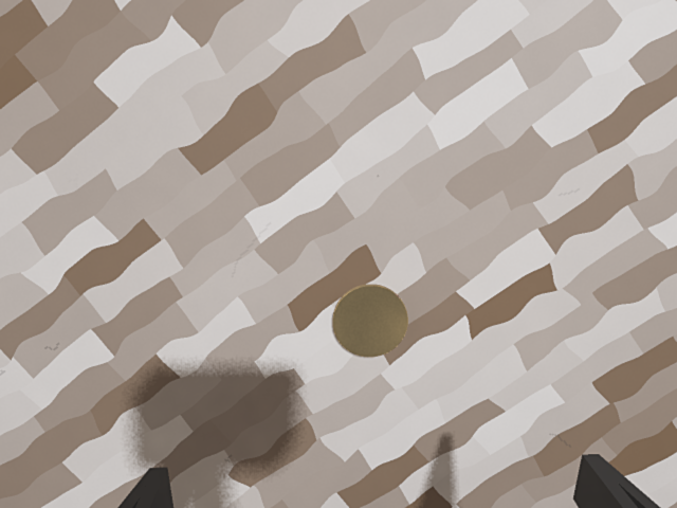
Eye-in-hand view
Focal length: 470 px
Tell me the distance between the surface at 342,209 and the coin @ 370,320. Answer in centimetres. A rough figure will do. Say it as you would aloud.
four centimetres

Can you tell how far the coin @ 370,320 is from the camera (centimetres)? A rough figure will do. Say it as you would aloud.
fifteen centimetres

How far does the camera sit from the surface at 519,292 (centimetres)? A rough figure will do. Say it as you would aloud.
fifteen centimetres

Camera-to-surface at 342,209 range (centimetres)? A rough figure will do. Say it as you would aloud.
fourteen centimetres

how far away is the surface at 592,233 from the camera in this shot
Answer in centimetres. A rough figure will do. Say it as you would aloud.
fifteen centimetres

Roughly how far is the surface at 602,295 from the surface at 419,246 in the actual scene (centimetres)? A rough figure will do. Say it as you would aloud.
six centimetres

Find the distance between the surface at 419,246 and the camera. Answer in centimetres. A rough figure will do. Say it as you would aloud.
fifteen centimetres

